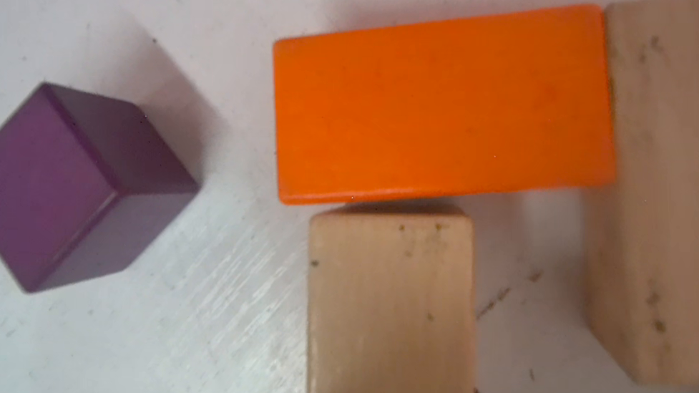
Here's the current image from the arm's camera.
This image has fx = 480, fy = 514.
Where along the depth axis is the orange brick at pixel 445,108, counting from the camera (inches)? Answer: 3.4 in
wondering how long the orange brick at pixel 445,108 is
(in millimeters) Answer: 59 mm
